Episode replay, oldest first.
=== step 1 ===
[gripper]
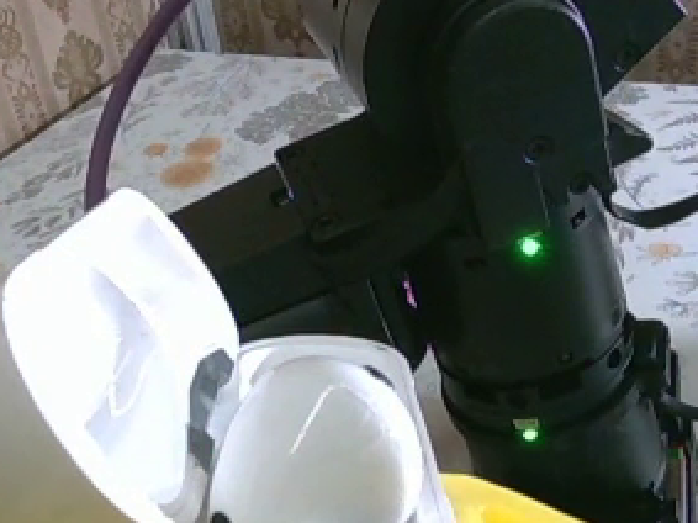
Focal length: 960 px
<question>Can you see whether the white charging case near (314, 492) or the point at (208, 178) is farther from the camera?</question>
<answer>the point at (208, 178)</answer>
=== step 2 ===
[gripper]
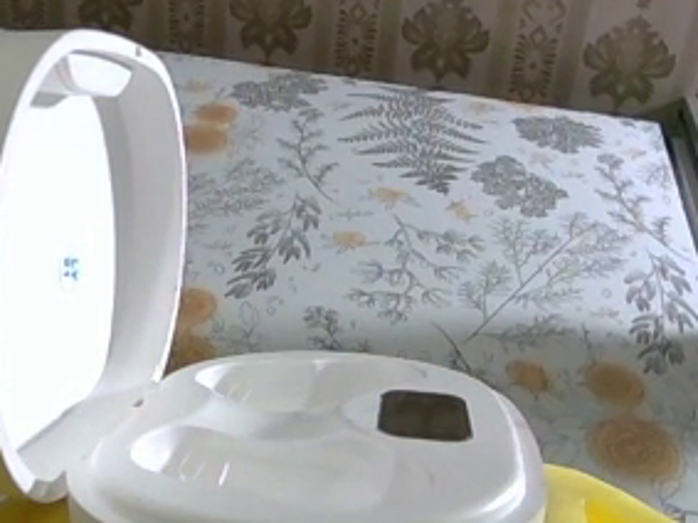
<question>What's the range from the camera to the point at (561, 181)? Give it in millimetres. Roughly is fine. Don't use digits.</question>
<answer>six hundred nine millimetres</answer>
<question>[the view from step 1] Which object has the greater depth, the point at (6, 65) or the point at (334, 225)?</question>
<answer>the point at (6, 65)</answer>
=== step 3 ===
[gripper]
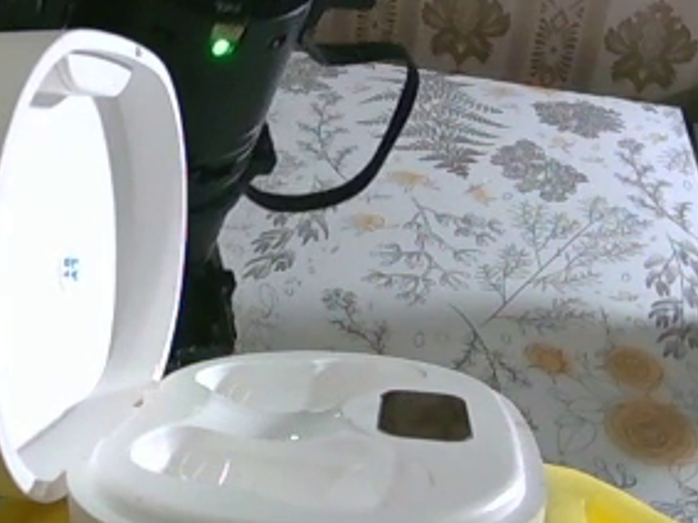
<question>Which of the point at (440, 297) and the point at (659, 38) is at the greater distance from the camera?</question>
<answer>the point at (659, 38)</answer>
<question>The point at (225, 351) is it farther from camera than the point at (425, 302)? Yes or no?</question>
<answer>no</answer>
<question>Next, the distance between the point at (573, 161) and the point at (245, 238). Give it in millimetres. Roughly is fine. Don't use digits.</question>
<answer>two hundred twenty-seven millimetres</answer>
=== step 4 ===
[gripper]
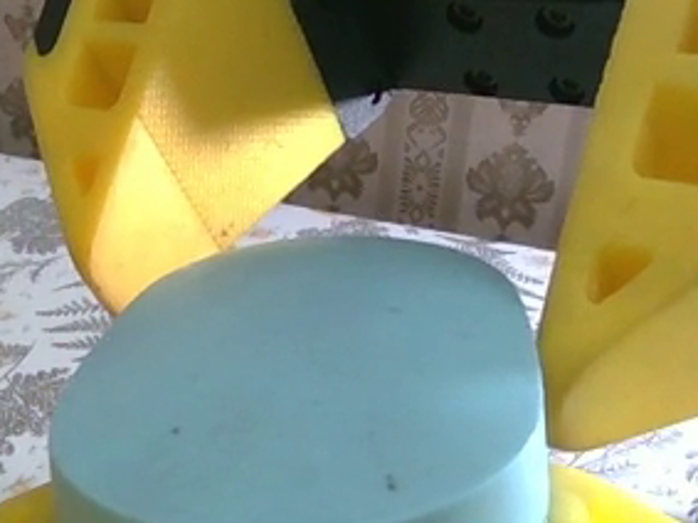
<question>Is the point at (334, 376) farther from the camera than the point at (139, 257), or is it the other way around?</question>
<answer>the point at (139, 257)</answer>
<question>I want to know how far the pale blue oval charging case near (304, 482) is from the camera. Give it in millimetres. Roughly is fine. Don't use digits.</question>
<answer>seventy-one millimetres</answer>
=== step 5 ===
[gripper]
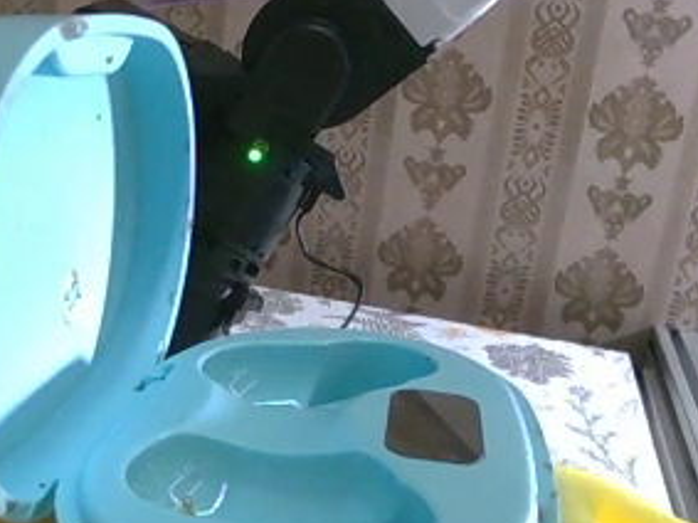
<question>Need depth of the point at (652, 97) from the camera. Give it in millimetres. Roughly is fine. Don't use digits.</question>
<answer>seven hundred six millimetres</answer>
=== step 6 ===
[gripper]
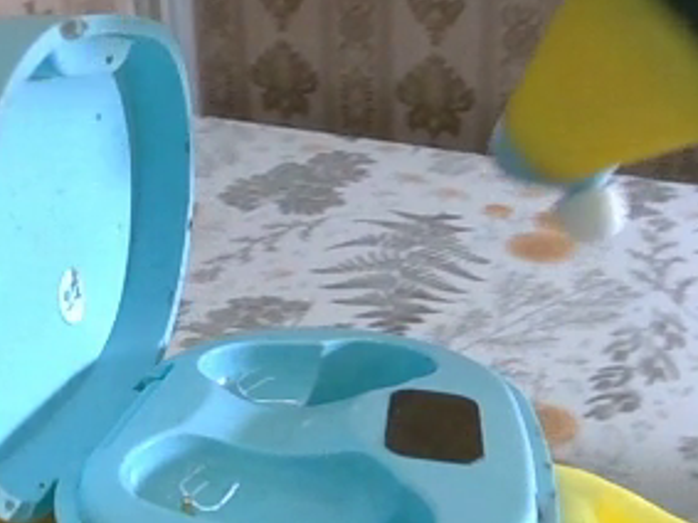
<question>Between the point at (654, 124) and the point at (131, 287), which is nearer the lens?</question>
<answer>the point at (131, 287)</answer>
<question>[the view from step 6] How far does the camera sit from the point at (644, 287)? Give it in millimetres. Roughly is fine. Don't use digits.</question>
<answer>five hundred fifty-two millimetres</answer>
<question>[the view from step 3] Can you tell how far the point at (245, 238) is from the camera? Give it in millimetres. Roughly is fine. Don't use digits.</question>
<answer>five hundred eight millimetres</answer>
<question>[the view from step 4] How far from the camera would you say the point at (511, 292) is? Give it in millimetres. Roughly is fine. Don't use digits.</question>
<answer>ninety-four millimetres</answer>
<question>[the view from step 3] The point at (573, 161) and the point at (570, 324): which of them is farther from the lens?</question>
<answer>the point at (573, 161)</answer>
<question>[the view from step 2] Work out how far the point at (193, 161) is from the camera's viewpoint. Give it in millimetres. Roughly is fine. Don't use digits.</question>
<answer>five hundred eighty-six millimetres</answer>
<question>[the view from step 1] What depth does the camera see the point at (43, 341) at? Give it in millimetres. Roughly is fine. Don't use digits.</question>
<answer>sixty-three millimetres</answer>
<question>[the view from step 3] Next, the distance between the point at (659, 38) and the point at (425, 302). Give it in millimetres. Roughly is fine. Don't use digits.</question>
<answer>three hundred sixty-eight millimetres</answer>
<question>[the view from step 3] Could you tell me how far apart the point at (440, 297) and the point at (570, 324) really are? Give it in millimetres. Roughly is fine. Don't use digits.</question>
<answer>sixty-four millimetres</answer>
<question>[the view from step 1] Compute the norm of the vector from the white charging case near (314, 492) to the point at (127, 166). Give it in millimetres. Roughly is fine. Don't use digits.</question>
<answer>six hundred eighty-six millimetres</answer>
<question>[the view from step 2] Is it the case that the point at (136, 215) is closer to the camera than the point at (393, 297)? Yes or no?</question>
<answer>yes</answer>
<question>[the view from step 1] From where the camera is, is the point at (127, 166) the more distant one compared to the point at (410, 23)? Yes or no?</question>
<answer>yes</answer>
